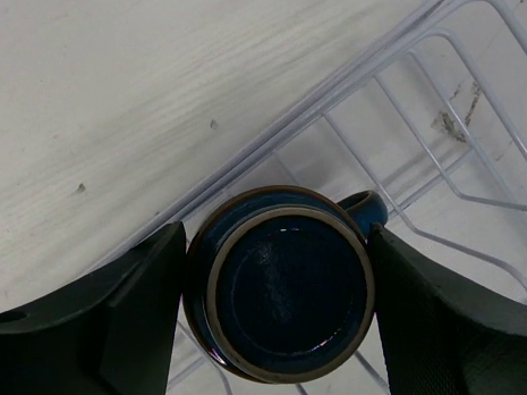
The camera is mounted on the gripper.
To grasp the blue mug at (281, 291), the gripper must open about 56 mm.
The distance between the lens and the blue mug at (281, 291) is 129 mm.
